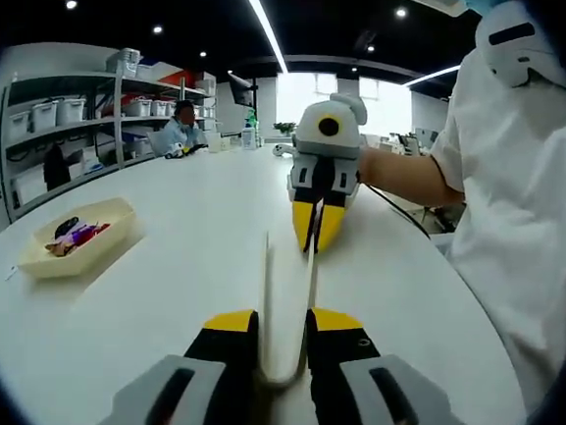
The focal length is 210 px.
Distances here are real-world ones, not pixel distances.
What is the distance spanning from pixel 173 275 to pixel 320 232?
14.0cm

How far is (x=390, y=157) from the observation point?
30.2cm

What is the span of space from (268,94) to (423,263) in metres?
5.865

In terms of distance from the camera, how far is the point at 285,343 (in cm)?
10.8

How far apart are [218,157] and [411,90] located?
653.7 centimetres

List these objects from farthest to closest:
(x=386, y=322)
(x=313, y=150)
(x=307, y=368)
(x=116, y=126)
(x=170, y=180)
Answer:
1. (x=116, y=126)
2. (x=170, y=180)
3. (x=313, y=150)
4. (x=386, y=322)
5. (x=307, y=368)

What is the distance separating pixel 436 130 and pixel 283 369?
23.574ft

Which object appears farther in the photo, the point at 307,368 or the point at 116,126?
the point at 116,126

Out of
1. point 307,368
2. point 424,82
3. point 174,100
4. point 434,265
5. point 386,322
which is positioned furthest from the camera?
point 424,82

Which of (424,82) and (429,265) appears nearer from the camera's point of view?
(429,265)

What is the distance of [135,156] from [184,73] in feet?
8.541

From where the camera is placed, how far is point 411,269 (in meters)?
0.166

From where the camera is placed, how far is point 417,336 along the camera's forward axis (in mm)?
99

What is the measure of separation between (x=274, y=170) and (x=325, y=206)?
42.0 cm

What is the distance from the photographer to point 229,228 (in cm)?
24.9

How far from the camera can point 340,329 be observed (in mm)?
81

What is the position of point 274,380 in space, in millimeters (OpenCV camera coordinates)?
(-4, 90, 85)

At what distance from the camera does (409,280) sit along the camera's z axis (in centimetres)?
15.3

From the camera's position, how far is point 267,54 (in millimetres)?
3855

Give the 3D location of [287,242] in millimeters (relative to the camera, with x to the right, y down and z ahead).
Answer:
(5, 32, 219)

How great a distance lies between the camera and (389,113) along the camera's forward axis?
16.128 feet

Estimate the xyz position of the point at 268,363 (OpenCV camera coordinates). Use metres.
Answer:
(-0.008, 0.086, 0.095)
